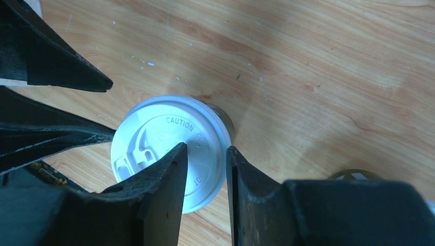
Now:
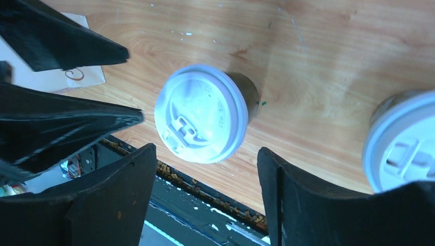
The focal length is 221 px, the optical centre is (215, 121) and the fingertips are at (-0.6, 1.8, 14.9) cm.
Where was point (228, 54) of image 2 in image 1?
[190, 95]
